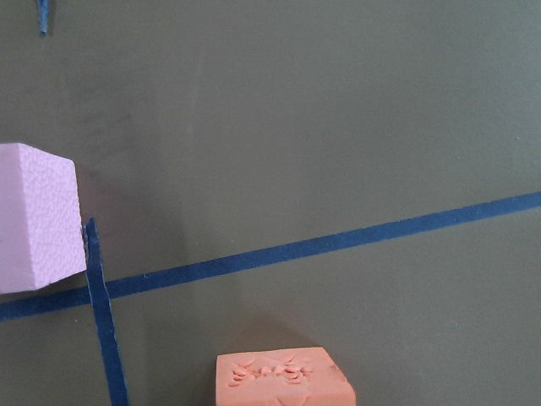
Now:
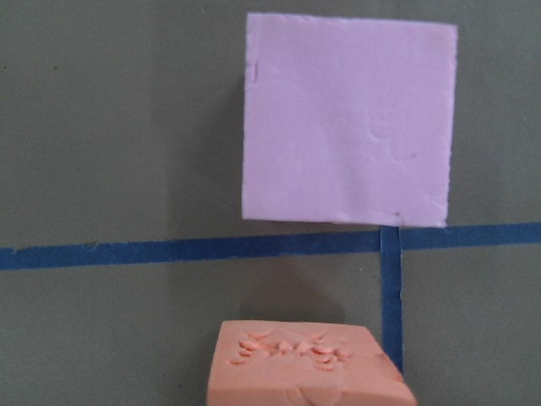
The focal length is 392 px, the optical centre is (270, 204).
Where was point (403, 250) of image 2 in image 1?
[111, 299]
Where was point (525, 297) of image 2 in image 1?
[224, 319]
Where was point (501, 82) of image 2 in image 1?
[170, 153]
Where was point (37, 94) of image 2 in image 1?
out of view
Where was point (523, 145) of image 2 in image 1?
[198, 199]
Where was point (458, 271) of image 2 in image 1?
[162, 308]
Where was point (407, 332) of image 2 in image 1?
[128, 366]
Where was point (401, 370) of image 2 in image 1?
[127, 399]
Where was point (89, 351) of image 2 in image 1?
out of view
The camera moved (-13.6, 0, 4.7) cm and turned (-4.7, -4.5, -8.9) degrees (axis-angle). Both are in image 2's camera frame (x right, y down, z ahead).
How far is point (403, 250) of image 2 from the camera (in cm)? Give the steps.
Match in image 1: (111, 299)
Lens distortion: small
Corrected for the turn = (111, 299) rotated by (4.7, 4.5, 8.9) degrees = (138, 241)
Parallax in x = 138 − 403 = -265 px
Pixels from centre = 138 − 270 = -132 px
Depth = (focal length × move right − pixels from centre × move ahead) / parallax = (392 × (-13.6) − (-132) × 4.7) / (-265) = (-5331.2 − (-620.4)) / (-265) = -4710.8 / (-265) = 17.8 cm
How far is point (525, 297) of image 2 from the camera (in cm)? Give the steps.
Match in image 1: (224, 319)
Lens distortion: small
Corrected for the turn = (224, 319) rotated by (4.7, 4.5, 8.9) degrees = (241, 278)
Parallax in x = 241 − 525 = -284 px
Pixels from centre = 241 − 270 = -29 px
Depth = (focal length × move right − pixels from centre × move ahead) / parallax = (392 × (-13.6) − (-29) × 4.7) / (-284) = (-5331.2 − (-136.3)) / (-284) = -5194.9 / (-284) = 18.3 cm
